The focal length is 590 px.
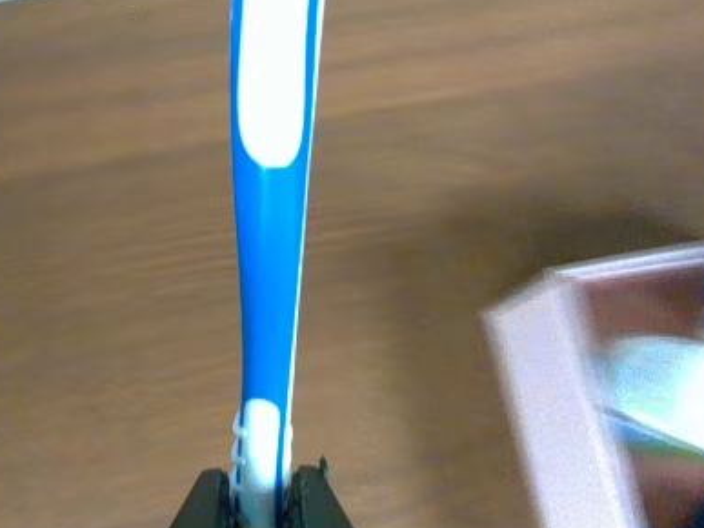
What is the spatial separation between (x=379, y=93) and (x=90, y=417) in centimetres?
28.8

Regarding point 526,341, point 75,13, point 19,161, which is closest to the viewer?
point 526,341

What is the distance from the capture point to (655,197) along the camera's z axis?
0.428 metres

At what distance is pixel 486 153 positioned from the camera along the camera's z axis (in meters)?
0.421

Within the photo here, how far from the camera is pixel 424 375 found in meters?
0.369

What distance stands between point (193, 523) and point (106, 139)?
0.368 m

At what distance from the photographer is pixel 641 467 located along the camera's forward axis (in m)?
0.369

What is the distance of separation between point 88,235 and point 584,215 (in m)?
0.327

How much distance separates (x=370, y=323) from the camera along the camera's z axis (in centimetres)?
37.4

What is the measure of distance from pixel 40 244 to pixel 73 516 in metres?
0.169

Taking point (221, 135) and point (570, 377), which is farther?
point (221, 135)

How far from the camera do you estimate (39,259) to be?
0.356m

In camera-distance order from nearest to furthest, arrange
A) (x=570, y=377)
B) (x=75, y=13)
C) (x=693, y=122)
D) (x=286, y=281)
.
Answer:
1. (x=286, y=281)
2. (x=570, y=377)
3. (x=75, y=13)
4. (x=693, y=122)

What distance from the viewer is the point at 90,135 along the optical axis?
1.266 feet

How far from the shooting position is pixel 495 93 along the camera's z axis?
43.6cm

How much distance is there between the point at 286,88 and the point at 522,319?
0.306 metres

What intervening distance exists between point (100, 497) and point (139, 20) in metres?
0.327

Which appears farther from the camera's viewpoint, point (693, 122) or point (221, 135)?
point (693, 122)

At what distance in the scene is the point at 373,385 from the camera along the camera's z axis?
1.191ft

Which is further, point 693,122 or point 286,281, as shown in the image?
point 693,122

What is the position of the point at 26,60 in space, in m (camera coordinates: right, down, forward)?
(-0.231, -0.145, 0.396)

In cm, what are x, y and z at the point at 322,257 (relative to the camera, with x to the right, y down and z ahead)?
(-2.0, -0.4, 38.3)

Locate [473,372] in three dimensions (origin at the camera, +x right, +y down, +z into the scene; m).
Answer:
(0.073, 0.067, 0.374)
